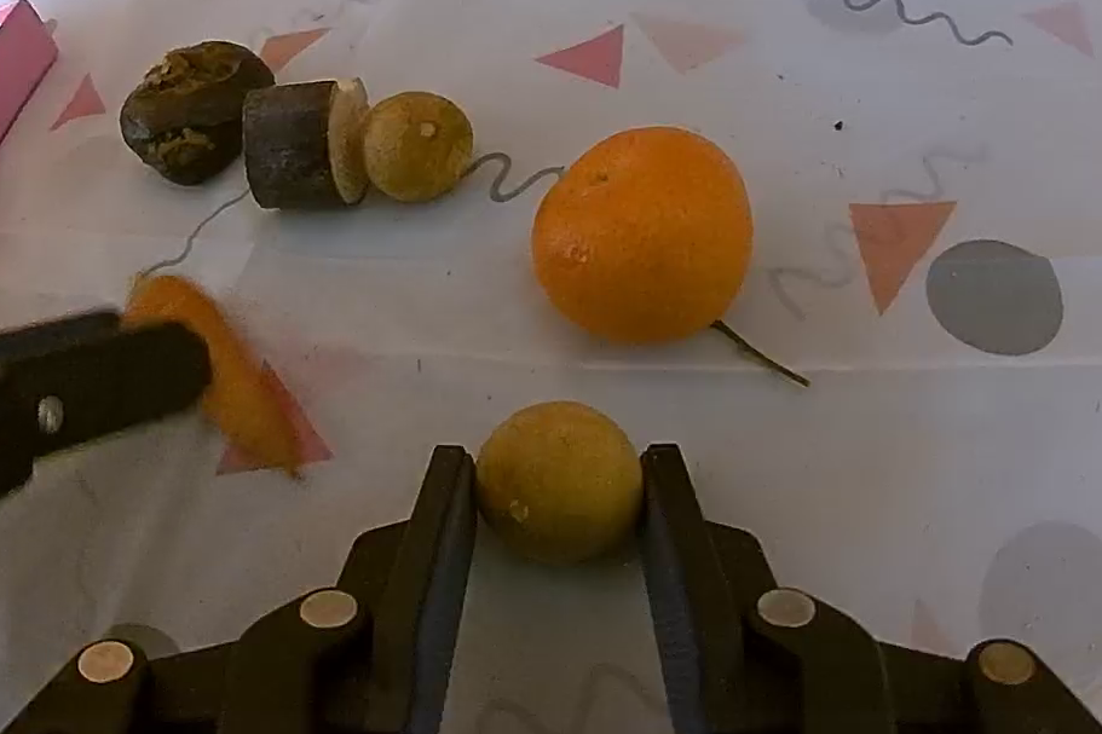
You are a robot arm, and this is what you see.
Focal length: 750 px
### Identify whichever of the small yellow fruit seen at (x=559, y=478) and the table seen at (x=1055, y=151) lies farther from the camera.
A. the small yellow fruit
B. the table
B. the table

